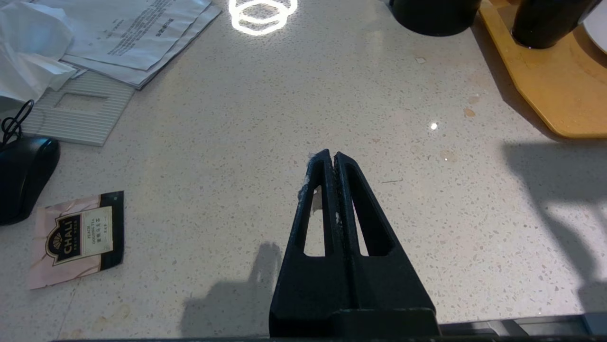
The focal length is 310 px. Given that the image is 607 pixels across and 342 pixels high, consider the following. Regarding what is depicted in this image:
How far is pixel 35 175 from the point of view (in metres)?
0.356

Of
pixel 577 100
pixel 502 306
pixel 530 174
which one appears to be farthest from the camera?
pixel 577 100

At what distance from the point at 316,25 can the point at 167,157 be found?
315 millimetres

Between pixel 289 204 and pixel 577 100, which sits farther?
pixel 577 100

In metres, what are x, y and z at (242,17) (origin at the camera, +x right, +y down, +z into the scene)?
(-0.105, -0.267, 0.519)

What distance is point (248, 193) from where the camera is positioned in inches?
13.90

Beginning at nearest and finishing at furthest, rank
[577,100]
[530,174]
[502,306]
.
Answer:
1. [502,306]
2. [530,174]
3. [577,100]

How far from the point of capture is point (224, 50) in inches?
18.87

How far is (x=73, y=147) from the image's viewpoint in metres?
0.395

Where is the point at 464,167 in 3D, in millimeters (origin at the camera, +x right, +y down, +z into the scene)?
(191, -9, 363)

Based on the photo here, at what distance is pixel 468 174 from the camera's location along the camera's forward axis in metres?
0.359

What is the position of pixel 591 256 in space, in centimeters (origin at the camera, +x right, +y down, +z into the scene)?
(29.3, 8.3, 31.3)

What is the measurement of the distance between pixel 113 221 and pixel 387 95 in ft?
1.227

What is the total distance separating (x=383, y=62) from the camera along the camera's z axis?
1.491ft

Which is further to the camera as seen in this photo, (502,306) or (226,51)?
(226,51)

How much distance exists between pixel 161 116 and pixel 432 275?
15.13 inches

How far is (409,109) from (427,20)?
0.547ft

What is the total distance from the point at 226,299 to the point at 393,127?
0.280 meters

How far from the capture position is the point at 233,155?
1.244 feet

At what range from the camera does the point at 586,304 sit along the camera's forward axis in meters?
0.292

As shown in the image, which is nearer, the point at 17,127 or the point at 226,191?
the point at 226,191

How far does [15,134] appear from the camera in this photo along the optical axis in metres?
0.401

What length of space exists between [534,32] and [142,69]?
0.575 metres
